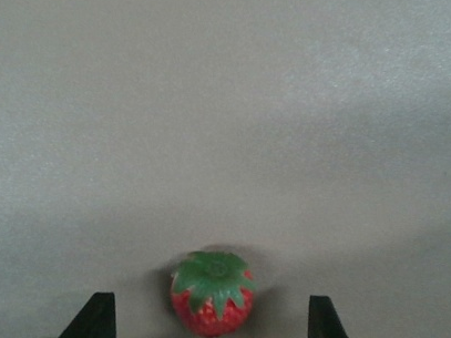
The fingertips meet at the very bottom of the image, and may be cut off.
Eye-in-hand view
Give me the range from the camera to the strawberry. -> about 15.2 centimetres
How far across, left or right, is the strawberry from the jaws? -> right 0.2 centimetres
vertical gripper-frame offset to the strawberry? -> up 2.1 centimetres
